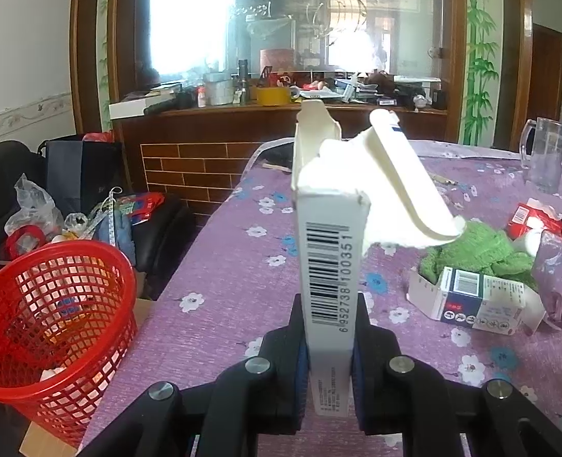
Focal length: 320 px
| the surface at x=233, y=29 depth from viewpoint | 1.00 m |
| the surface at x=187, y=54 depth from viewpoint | 1.10 m |
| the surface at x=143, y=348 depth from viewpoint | 0.22 m |
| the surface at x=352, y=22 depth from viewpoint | 0.90 m |
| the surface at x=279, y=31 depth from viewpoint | 0.97 m |
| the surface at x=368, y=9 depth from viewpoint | 0.87 m |
